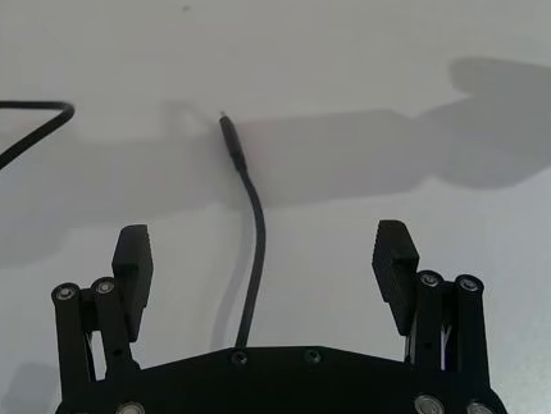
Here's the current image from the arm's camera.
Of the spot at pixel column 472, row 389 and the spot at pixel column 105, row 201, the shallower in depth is the spot at pixel column 472, row 389.
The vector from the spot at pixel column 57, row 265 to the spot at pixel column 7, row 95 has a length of 16 cm.
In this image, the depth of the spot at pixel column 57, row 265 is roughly 29 cm.
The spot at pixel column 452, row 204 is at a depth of 33 cm.
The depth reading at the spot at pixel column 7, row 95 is 37 cm.
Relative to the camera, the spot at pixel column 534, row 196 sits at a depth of 33 cm.
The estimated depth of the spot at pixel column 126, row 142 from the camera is 35 cm.
